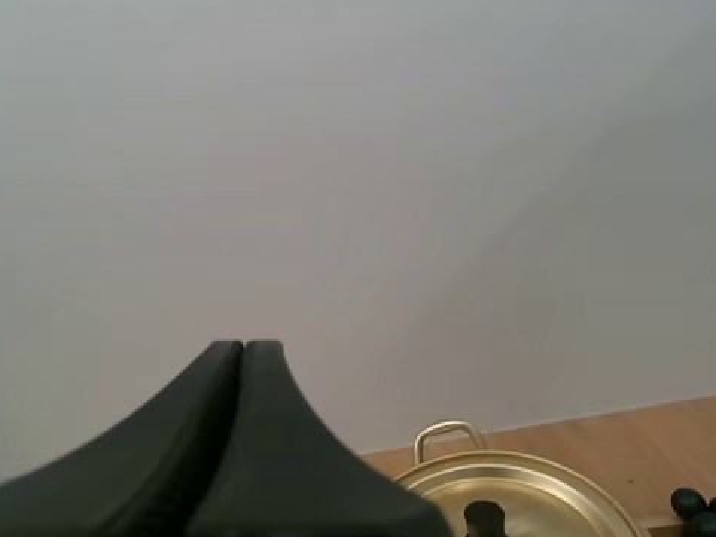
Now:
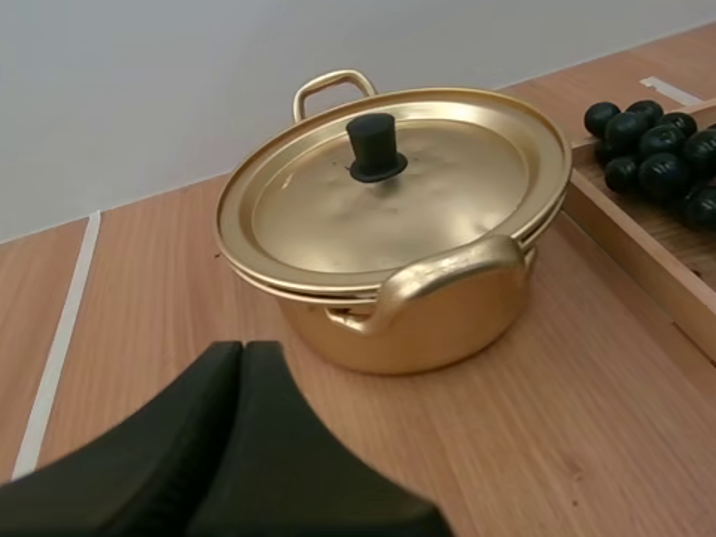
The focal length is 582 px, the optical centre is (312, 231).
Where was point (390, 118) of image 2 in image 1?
[499, 506]
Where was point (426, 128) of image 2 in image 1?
[529, 498]
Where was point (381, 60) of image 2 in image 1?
[488, 383]
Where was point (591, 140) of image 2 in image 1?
[679, 521]
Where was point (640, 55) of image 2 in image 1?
out of view
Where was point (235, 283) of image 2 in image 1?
out of view
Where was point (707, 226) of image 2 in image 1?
out of view
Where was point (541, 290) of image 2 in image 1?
out of view
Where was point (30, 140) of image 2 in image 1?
hidden
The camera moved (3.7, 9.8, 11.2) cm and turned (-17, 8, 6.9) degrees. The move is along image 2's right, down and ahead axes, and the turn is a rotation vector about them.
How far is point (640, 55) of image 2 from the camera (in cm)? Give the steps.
Match in image 1: out of view, so can't triangulate
Estimated depth ≈ 47.3 cm
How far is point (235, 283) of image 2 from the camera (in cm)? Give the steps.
Match in image 1: out of view, so can't triangulate
Estimated depth ≈ 36.7 cm
